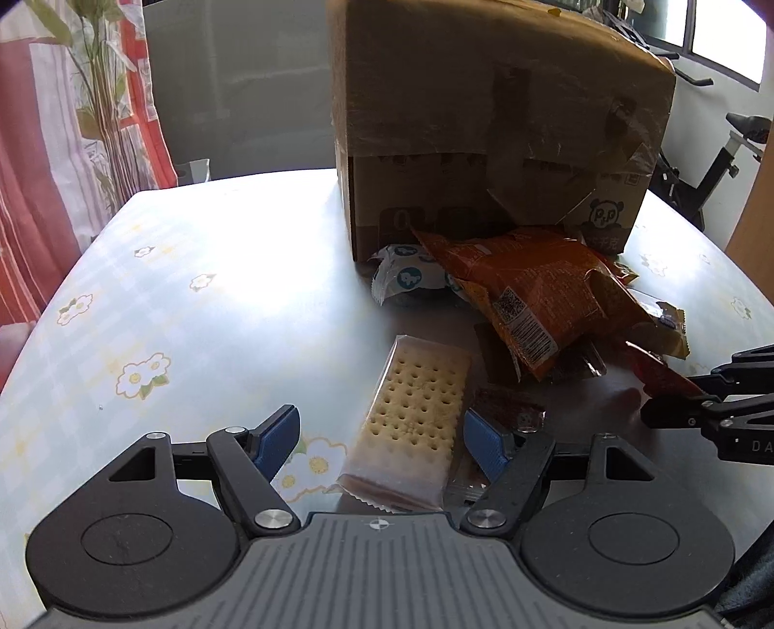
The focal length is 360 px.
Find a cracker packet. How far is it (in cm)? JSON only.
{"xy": [399, 459], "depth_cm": 16.0}
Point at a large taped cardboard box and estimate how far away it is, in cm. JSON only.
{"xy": [479, 116], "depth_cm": 21.3}
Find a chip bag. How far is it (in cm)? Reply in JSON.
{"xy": [541, 287], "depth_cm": 19.4}
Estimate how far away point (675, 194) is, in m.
1.020
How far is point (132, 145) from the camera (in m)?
0.474
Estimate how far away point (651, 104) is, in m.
0.200
